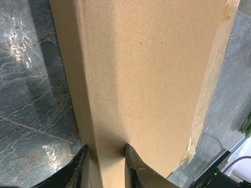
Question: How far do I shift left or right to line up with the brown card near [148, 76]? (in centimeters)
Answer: Right: 2.6 centimetres.

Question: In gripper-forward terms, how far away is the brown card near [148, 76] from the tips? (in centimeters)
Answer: Around 1.9 centimetres.

